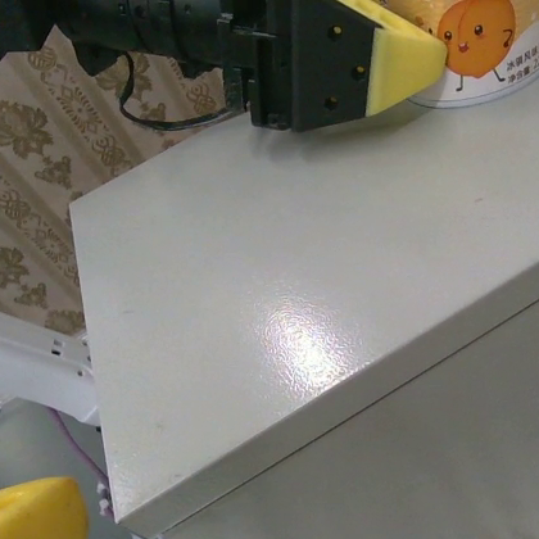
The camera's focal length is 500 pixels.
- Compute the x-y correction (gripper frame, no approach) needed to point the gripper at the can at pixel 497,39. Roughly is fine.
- right: 7 cm / up: 9 cm
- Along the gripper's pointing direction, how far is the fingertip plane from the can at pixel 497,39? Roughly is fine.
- 17 cm
